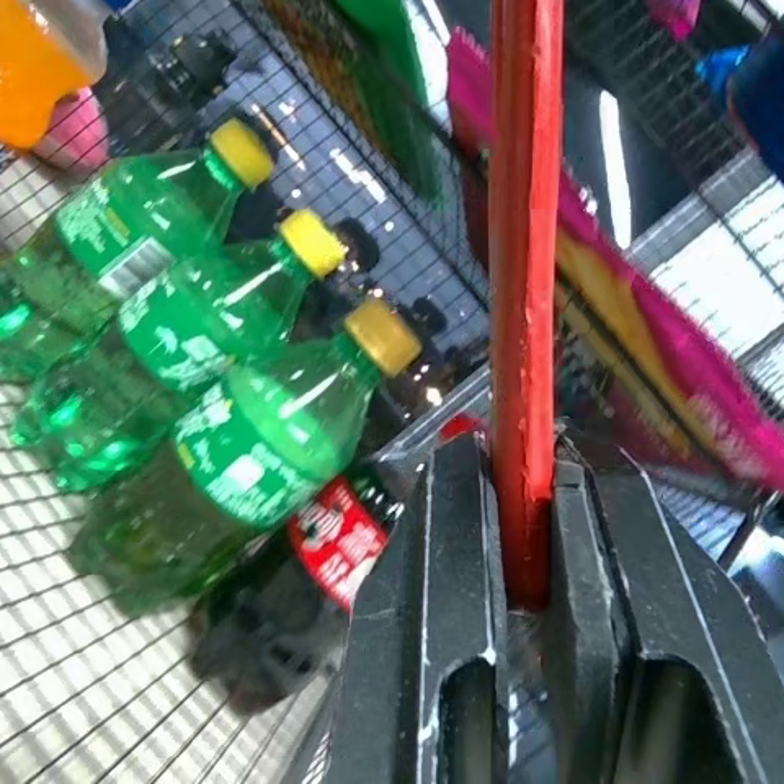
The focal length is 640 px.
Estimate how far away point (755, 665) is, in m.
0.058
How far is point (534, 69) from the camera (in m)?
0.067
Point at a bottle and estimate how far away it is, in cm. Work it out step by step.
Pixel: (270, 433)
Edges: (111, 587), (394, 315)
Apparent size = √((394 - 111)² + (587 - 315)²) = 393 px
True size ≈ 15.2 cm
Distance from the camera = focal length · true size / apparent size = 640 · 15.2 / 393 = 24.8 cm
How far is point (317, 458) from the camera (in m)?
0.245
